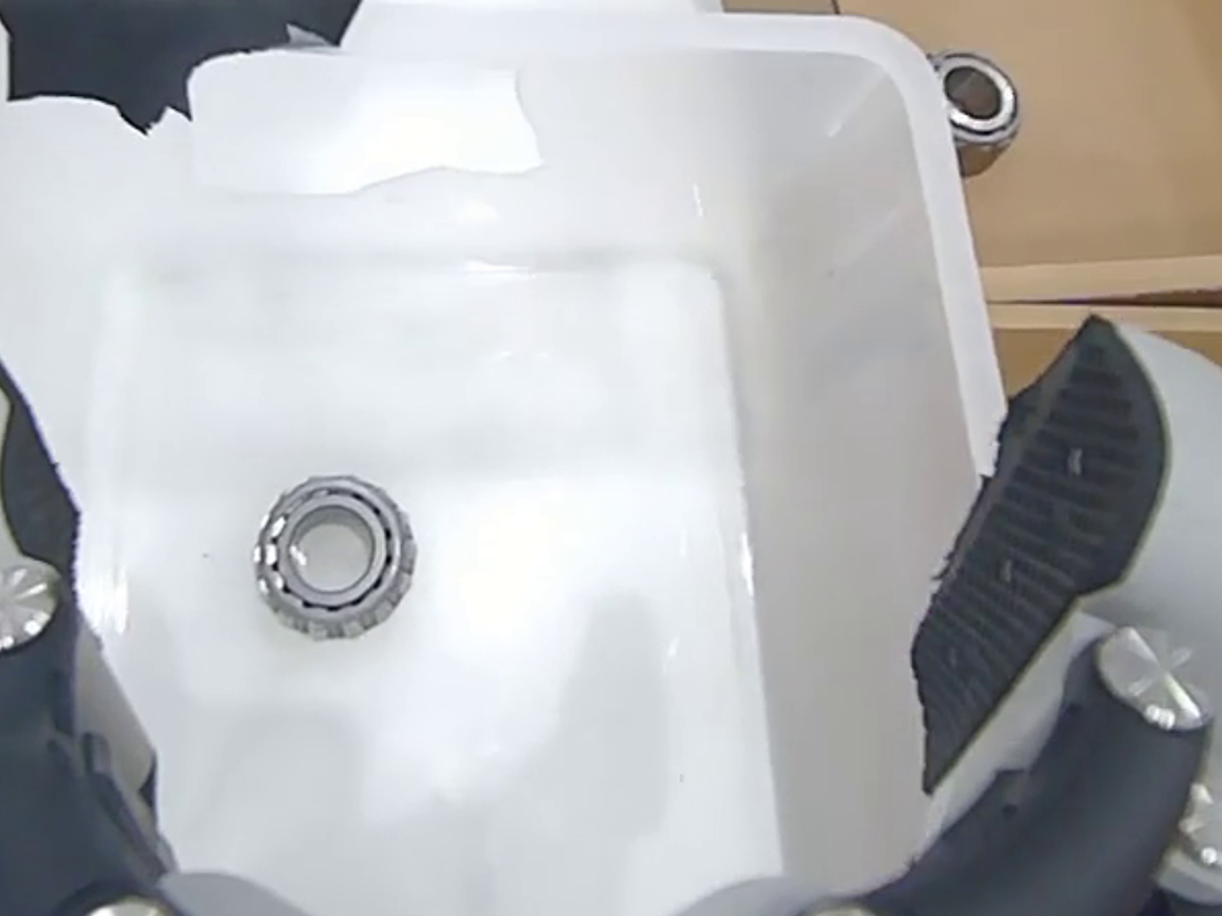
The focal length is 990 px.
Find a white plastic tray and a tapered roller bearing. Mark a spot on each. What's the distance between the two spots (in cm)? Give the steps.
White plastic tray: pixel (405, 29), depth ~ 18.4 cm
Tapered roller bearing: pixel (339, 557), depth ~ 23.3 cm
Offset across the image ~ 11.3 cm
Depth offset = 23.3 - 18.4 = 4.9 cm
Distance = sqrt(offset across the image**2 + depth offset**2) = sqrt(11.3**2 + 4.9**2) = 12.3 cm
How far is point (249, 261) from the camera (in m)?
0.264
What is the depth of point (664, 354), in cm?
26.6
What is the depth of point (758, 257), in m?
0.261
